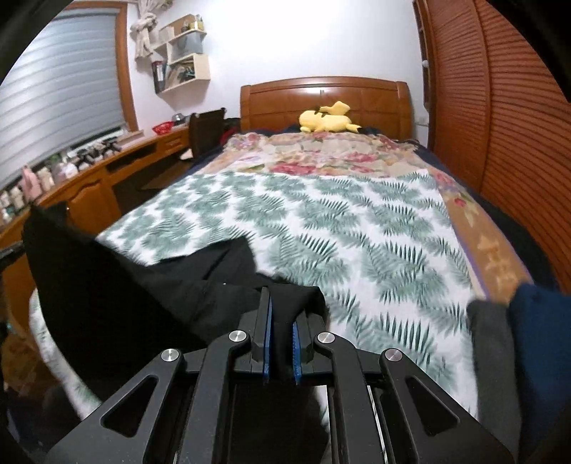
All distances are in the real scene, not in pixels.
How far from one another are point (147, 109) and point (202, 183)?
1558 millimetres

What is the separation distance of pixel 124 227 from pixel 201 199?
13.17 inches

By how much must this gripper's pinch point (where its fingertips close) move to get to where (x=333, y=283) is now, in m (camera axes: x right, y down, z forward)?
(0.101, 0.050, 0.267)

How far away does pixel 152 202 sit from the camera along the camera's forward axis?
2.841ft

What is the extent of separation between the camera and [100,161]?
3.416 feet

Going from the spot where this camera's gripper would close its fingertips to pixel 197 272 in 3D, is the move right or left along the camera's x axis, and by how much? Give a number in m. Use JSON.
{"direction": "left", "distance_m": 0.167}

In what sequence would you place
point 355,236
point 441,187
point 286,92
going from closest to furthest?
point 355,236 < point 441,187 < point 286,92

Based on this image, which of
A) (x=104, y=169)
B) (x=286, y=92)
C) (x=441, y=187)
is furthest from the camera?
(x=286, y=92)

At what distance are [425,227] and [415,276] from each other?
0.187 m

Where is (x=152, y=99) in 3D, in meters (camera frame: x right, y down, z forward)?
(-1.289, -1.397, 1.628)

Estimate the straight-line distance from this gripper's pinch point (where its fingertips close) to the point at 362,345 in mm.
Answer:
236

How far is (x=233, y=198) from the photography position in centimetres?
76.3

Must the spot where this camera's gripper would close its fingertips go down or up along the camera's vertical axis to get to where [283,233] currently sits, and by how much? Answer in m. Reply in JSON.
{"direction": "up", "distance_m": 0.046}

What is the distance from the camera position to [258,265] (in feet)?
1.532

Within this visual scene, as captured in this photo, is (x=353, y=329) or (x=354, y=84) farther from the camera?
(x=354, y=84)

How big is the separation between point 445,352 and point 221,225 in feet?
2.026

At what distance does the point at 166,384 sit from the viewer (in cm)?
5.0

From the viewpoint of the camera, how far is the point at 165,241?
0.578 metres

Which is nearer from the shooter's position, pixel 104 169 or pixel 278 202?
pixel 278 202

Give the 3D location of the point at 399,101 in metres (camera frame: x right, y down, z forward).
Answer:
(0.975, -1.105, 1.338)

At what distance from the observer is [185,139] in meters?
1.727

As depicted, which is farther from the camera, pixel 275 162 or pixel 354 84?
pixel 354 84

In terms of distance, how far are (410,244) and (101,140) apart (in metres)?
2.172

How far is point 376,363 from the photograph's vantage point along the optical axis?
0.213 feet

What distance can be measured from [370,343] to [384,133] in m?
1.704

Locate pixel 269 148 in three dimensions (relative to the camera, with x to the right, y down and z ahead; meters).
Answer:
(-0.068, -0.599, 1.406)

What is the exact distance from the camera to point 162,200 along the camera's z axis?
33.84 inches
